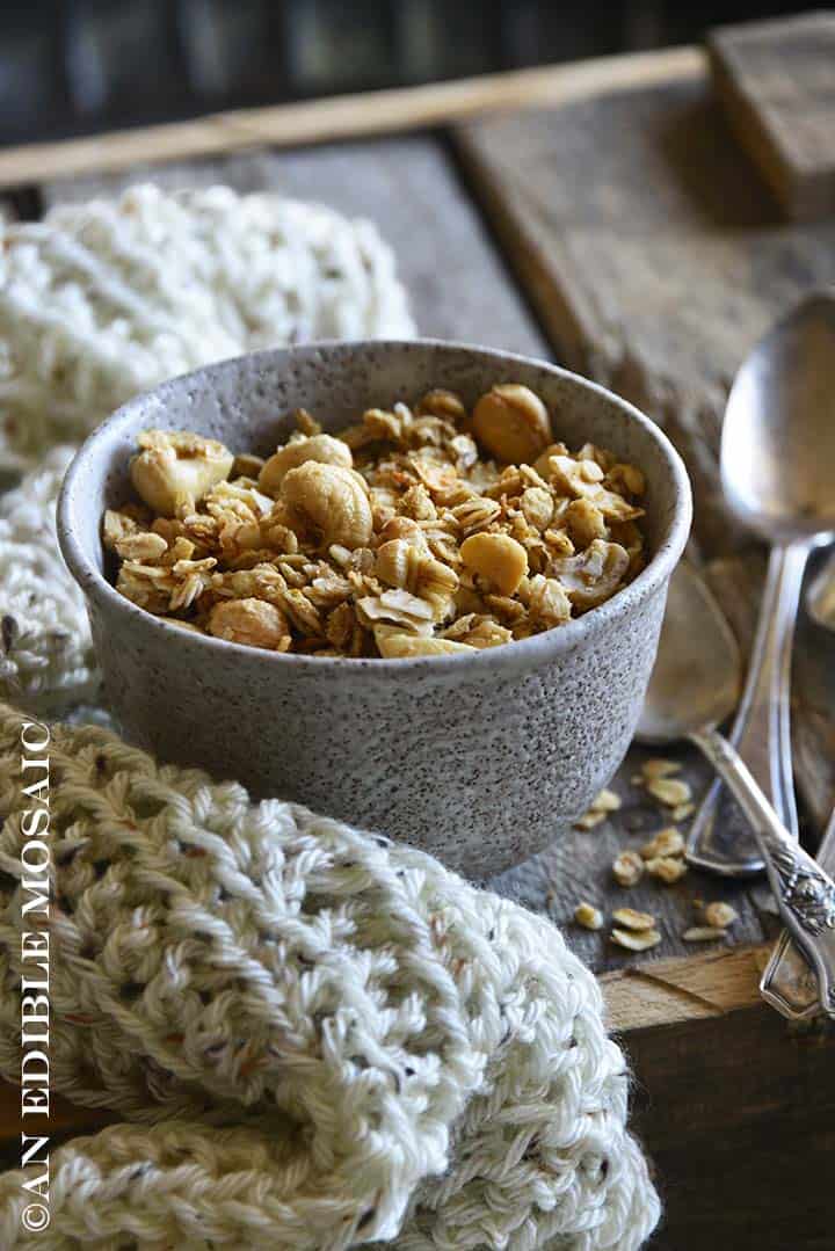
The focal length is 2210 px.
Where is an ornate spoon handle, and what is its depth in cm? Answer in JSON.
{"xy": [757, 727], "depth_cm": 46.2}
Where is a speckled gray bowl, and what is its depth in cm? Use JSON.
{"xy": [384, 717], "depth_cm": 36.9}
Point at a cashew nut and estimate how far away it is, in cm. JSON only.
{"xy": [176, 468], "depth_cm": 41.7}
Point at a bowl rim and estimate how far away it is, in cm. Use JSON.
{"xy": [382, 668], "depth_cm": 36.2}
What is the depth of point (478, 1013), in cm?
36.5
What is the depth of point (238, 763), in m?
0.384
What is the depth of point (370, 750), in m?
0.375
